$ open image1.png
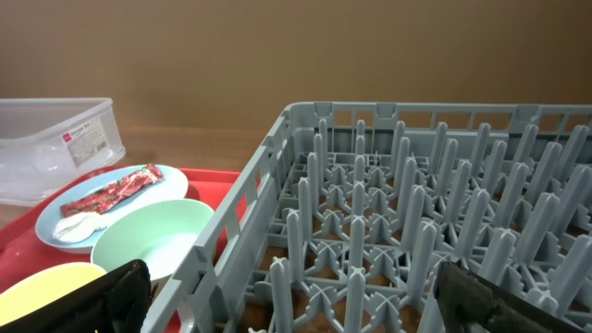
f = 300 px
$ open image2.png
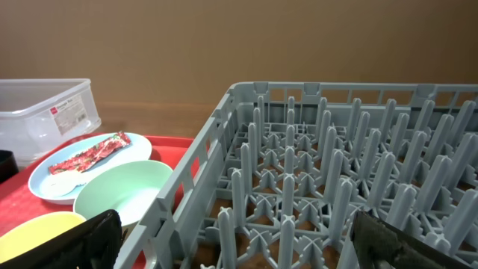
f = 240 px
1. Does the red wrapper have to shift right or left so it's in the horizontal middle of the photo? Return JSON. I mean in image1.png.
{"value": "right"}
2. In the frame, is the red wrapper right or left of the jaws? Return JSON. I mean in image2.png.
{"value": "left"}
